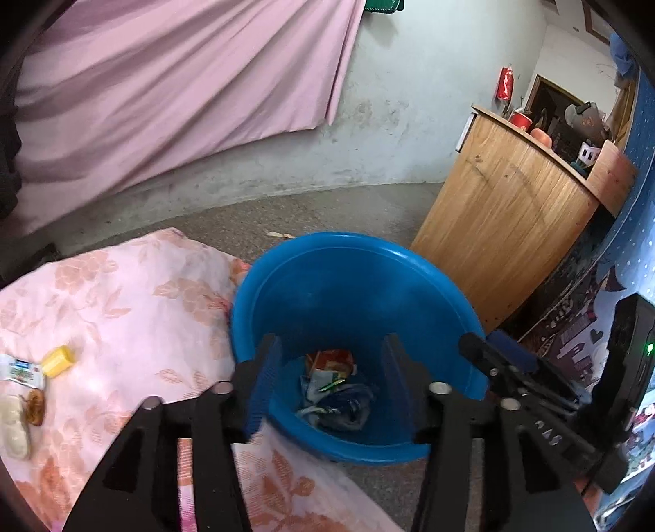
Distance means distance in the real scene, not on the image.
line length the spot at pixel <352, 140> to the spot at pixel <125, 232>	119.0 cm.
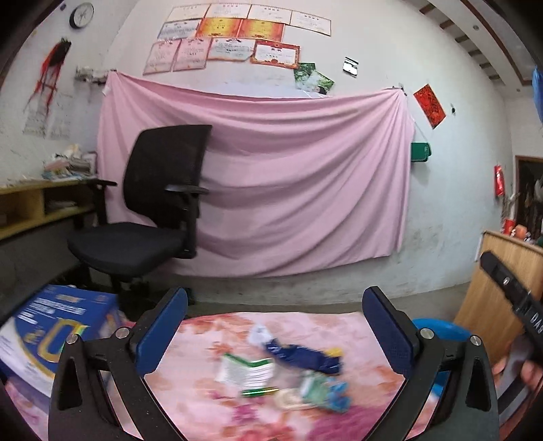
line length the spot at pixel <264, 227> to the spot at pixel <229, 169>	33.9 cm.
